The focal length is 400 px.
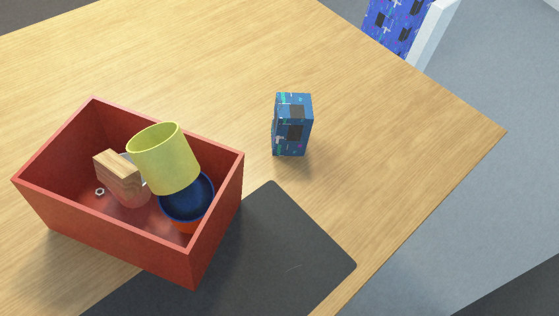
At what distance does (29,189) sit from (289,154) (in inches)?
19.54

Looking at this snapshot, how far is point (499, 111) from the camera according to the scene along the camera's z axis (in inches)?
94.76

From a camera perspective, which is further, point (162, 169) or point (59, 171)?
point (59, 171)

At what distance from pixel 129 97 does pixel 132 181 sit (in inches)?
13.69

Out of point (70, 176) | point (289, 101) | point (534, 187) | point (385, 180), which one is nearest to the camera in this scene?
point (70, 176)

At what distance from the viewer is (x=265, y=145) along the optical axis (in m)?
0.92

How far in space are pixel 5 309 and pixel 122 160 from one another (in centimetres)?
30.6

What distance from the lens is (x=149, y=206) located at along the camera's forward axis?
2.610 feet

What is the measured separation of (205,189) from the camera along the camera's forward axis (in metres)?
0.72

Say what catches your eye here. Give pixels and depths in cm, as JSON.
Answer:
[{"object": "mug", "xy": [164, 158], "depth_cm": 61.3}, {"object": "block", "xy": [118, 174], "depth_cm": 66.5}, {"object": "bowl", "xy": [188, 201], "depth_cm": 71.7}, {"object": "box", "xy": [291, 124], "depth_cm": 81.7}]

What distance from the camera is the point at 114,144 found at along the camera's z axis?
82.6cm

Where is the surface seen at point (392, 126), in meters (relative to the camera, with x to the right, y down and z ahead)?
(0.278, -0.077, 0.997)

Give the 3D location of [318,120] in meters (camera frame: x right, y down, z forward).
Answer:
(0.093, -0.090, 0.980)

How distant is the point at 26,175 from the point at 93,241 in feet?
0.51

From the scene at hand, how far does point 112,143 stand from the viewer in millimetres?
825

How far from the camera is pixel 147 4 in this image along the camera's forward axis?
116.5cm

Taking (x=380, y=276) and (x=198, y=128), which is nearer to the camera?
(x=198, y=128)

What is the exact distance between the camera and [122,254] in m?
0.70
